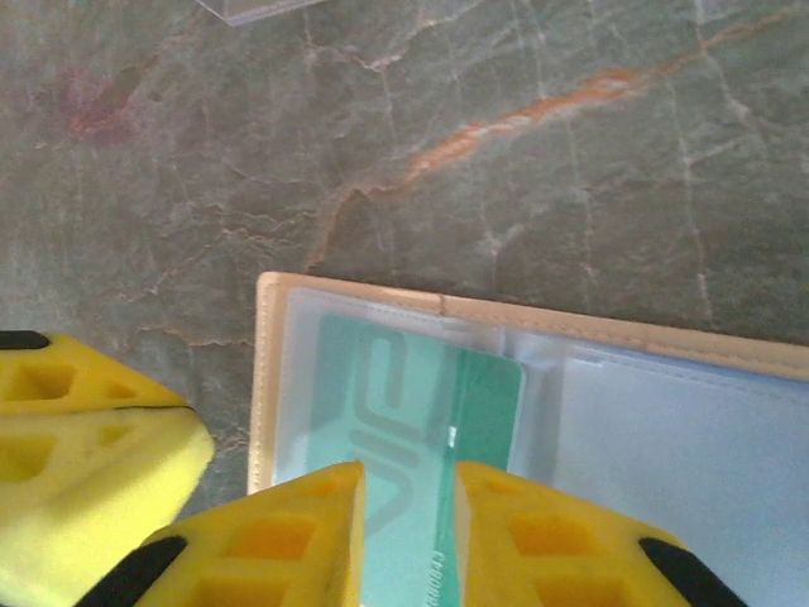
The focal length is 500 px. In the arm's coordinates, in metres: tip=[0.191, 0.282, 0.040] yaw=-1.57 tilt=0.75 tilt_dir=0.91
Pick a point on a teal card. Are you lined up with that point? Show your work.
Teal card: at (379, 405)
Going straight down, the gripper lands at: (468, 455)
Error right in the image ≈ -0.026 m
Error up in the image ≈ 0.007 m
Image right, in the arm's axes = (cos(yaw), sin(yaw)) = (cos(-1.57), sin(-1.57)) = (0.001, -1.000)
Image up, in the arm's axes = (-sin(yaw), cos(yaw)) = (1.000, 0.001)
Move = error right × image right + error up × image up = -0.026 × (0.001, -1.000) + 0.007 × (1.000, 0.001) = (0.007, 0.026) m
Target = tip + move = (0.191, 0.282) + (0.007, 0.026) = (0.198, 0.308) m
Distance to move = √(0.007² + 0.026²) = 0.027 m
Lined up (within 0.02 m)? 0.027 ≥ 0.02, so no
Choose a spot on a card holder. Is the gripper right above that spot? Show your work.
Card holder: at (683, 430)
Going straight down, the gripper lands at: (468, 455)
Error right in the image ≈ 0.042 m
Error up in the image ≈ 0.011 m
Image right, in the arm's axes = (cos(yaw), sin(yaw)) = (cos(-1.57), sin(-1.57)) = (0.001, -1.000)
Image up, in the arm's axes = (-sin(yaw), cos(yaw)) = (1.000, 0.001)
Move = error right × image right + error up × image up = 0.042 × (0.001, -1.000) + 0.011 × (1.000, 0.001) = (0.011, -0.042) m
Target = tip + move = (0.191, 0.282) + (0.011, -0.042) = (0.202, 0.240) m
Distance to move = √(0.011² + (-0.042)²) = 0.043 m
Lined up (within 0.02 m)? 0.043 ≥ 0.02, so no
